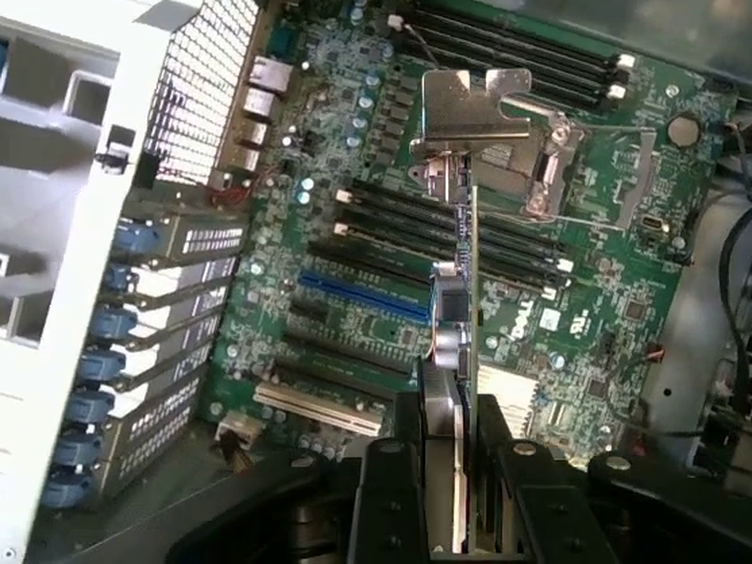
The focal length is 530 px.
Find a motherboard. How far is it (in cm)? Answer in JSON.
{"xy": [590, 205], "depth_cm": 34.9}
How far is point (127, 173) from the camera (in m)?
0.205
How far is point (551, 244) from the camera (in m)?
0.346
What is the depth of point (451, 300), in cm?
14.7
